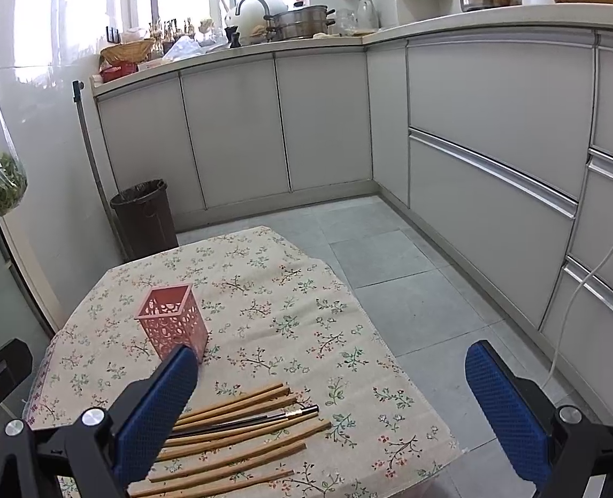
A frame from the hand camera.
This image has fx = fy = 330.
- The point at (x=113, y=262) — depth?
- About 120.4 cm
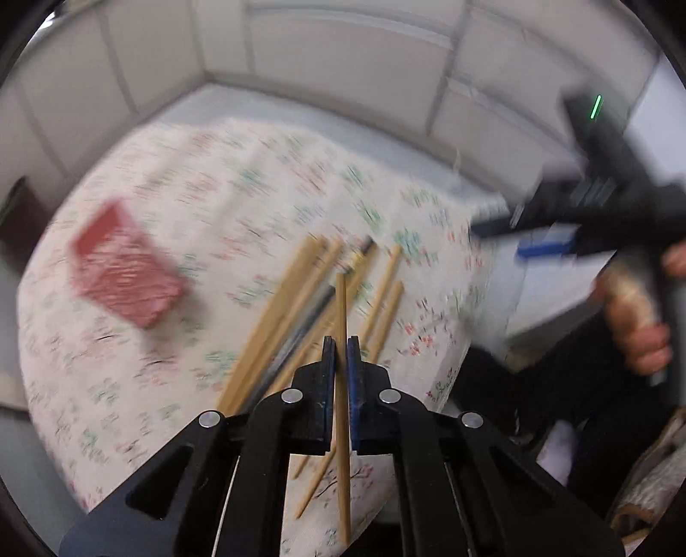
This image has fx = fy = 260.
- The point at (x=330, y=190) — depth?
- About 29.2 cm
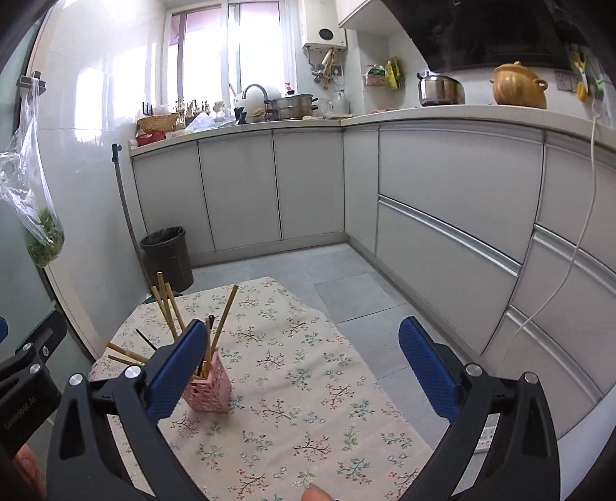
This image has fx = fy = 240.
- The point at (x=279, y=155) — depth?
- About 122.1 cm
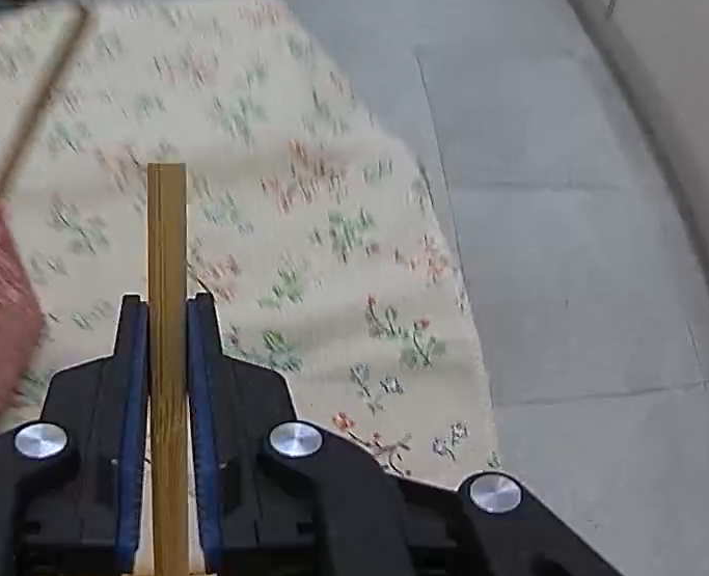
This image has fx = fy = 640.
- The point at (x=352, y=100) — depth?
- About 52.0 cm
